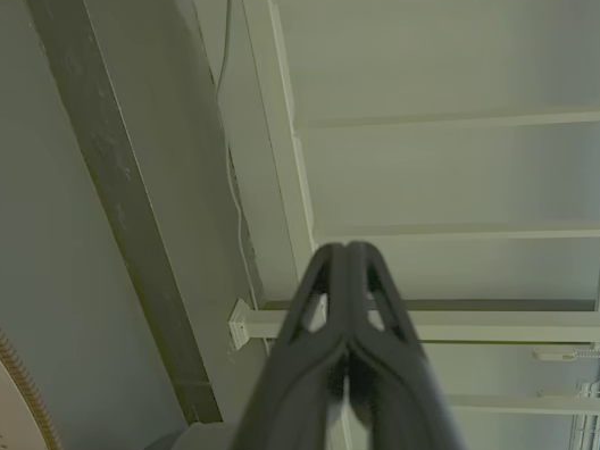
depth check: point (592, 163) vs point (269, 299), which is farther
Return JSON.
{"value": "point (269, 299)"}
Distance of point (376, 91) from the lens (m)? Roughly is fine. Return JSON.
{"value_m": 1.00}
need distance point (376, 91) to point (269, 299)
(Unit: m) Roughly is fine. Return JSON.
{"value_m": 0.52}
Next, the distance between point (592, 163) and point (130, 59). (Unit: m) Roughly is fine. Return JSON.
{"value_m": 0.78}
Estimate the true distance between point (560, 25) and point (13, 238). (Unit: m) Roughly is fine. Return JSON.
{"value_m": 0.85}
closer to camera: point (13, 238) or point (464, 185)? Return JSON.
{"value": "point (13, 238)"}
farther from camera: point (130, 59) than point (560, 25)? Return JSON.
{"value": false}
